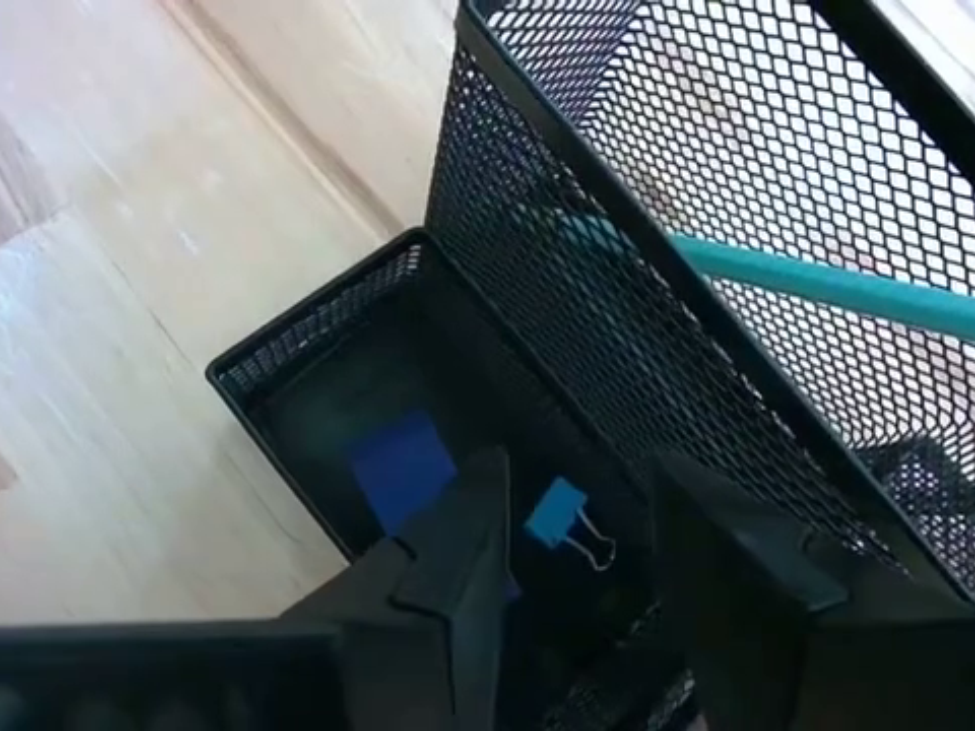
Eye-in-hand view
Compared with the blue binder clip at [565, 520], the teal pen at [900, 305] is, in distance from the camera, closer.
The teal pen at [900, 305] is the target; the vertical direction the blue binder clip at [565, 520] needs to travel in the image is up.
To avoid the teal pen at [900, 305], the gripper should sidestep left.
The blue binder clip at [565, 520], compared to the teal pen at [900, 305], appears on the left side in the image.
